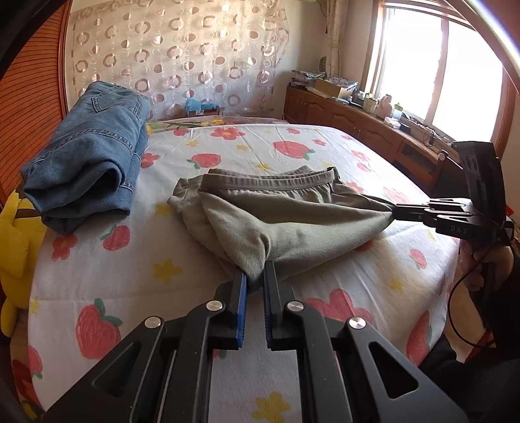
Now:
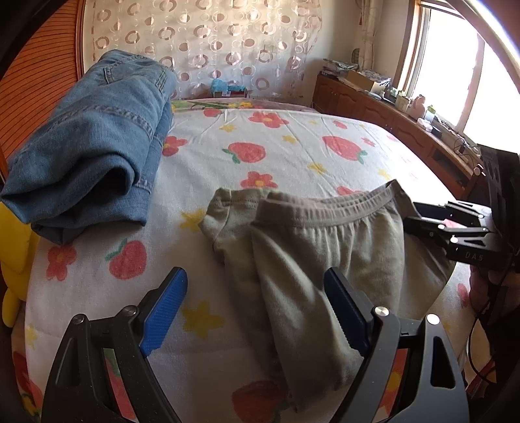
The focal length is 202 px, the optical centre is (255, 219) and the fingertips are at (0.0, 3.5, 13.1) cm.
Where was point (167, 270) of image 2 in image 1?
[145, 241]
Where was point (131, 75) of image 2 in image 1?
[114, 105]
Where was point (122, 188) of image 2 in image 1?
[113, 186]
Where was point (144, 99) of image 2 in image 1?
[126, 124]
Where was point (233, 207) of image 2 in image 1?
[189, 188]
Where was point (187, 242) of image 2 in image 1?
[160, 222]
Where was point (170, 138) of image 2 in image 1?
[146, 154]
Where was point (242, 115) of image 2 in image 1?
[206, 131]
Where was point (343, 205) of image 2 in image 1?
[273, 178]
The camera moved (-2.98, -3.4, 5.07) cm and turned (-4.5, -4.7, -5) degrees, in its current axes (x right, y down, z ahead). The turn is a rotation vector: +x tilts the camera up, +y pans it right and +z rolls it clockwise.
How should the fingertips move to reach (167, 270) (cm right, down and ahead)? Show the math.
In image 1: (145, 241)
Lens distortion: significant, but it mostly cancels in the depth
With the camera's turn undone = (145, 241) rotated by (4.5, 4.7, 5) degrees = (165, 216)
Disparity in y = 216 - 270 = -54 px
Pixels from centre = 216 - 219 = -3 px
Depth = (focal length × move down - pixels from centre × move ahead) / disparity = (202 × (-3.4) - (-3) × 5.07) / (-54) = (-686.8 - (-15.21)) / (-54) = -671.59 / (-54) = 12.4 cm
Right of the camera ≈ -5.9 cm
Down from the camera ≈ 3.4 cm
From the fingertips = (right, down, depth) - fingertips = (-5.9, 3.4, 12.4) - (0.0, 3.5, 13.1) = (-5.9, -0.1, -0.7) cm
Between the fingers? no
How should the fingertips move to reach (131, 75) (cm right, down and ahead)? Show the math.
In image 1: (114, 105)
Lens distortion: too large to triangulate
Depth ≈ 14.2 cm
Right of the camera ≈ -13.2 cm
Down from the camera ≈ -15.3 cm
From the fingertips = (right, down, depth) - fingertips = (-13.2, -15.3, 14.2) - (0.0, 3.5, 13.1) = (-13.2, -18.8, 1.1) cm
Between the fingers? no
